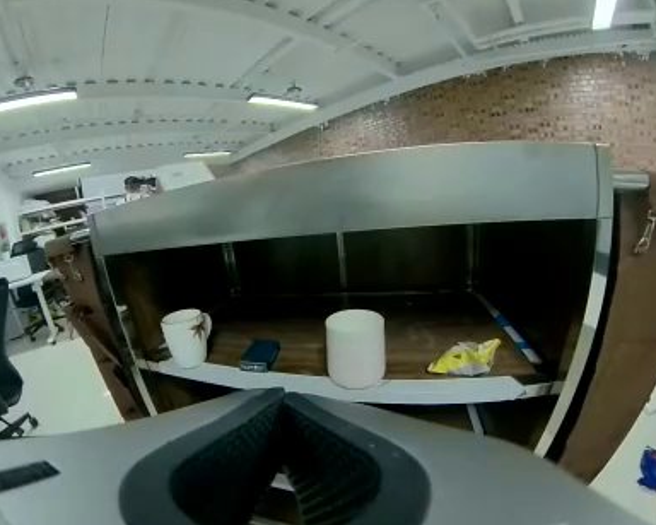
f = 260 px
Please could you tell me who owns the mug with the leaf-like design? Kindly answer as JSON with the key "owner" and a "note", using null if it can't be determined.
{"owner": null, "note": "I'm sorry, but the photo doesn't show who owns the mug."}
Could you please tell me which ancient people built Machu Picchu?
The Inca.
does the mug near <188, 334> exceed 0.2m in distance from the camera
yes
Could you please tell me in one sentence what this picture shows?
It shows a gripper facing an open, dark-lined compartment that holds a white mug, a small dark item, a white cylindrical object and a crumpled yellow packet.
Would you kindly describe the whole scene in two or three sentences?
A wide-angle view looks over a gripper towards an open compartment with a metallic upper panel and a few small items resting inside. Behind it are a brick wall and a white ceiling with bright strip lights. Office chairs, a desk and shelving can be seen on the left.
Along the viewing direction, how far away is pixel <209, 52> in m? Tell me briefly.
Looks like 2.18m.
